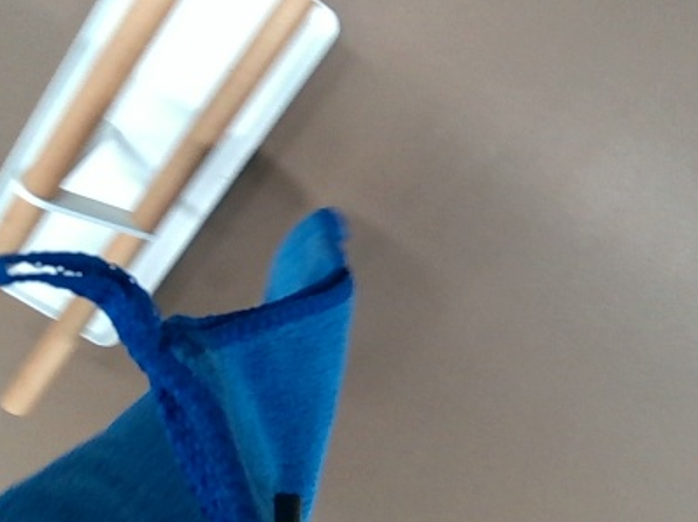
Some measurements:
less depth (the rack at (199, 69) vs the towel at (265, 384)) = towel
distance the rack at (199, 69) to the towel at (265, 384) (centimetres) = 21.7
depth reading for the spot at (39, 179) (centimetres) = 25.7
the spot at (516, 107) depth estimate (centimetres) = 40.3
